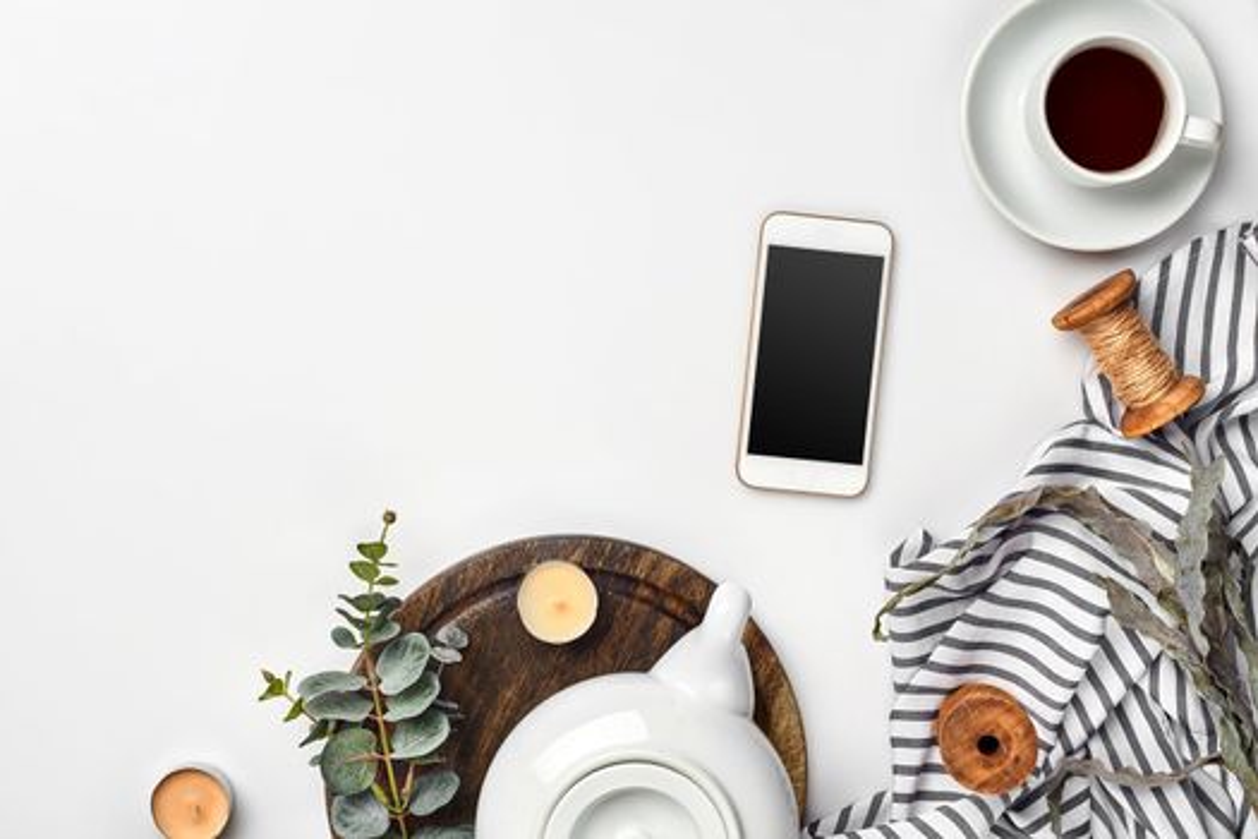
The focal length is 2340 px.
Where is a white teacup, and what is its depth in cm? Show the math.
Position in the image: (1165, 135)
Edges: (1026, 113), (1220, 125)
Span in pixels = √((1220 - 1026)² + (125 - 113)²) = 194 px
True span ≈ 9.2 cm
Depth = focal length · true span / span in pixels = 2340 · 9.2 / 194 = 111.0 cm
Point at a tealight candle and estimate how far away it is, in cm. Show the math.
Position in the image: (557, 602)
Edges: (549, 562), (564, 643)
Span in pixels = √((564 - 549)² + (643 - 562)²) = 82 px
True span ≈ 4.0 cm
Depth = focal length · true span / span in pixels = 2340 · 4.0 / 82 = 114.1 cm
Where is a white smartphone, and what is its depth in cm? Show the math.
Position in the image: (813, 353)
Edges: (799, 490), (827, 219)
Span in pixels = √((827 - 799)² + (490 - 219)²) = 272 px
True span ≈ 13.5 cm
Depth = focal length · true span / span in pixels = 2340 · 13.5 / 272 = 116.1 cm
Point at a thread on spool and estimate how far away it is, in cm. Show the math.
Position in the image: (1129, 355)
Edges: (1089, 291), (1170, 420)
Span in pixels = √((1170 - 1089)² + (420 - 291)²) = 152 px
True span ≈ 7.3 cm
Depth = focal length · true span / span in pixels = 2340 · 7.3 / 152 = 112.4 cm
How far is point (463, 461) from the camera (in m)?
1.172
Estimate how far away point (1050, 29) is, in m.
1.140
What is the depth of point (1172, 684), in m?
1.128
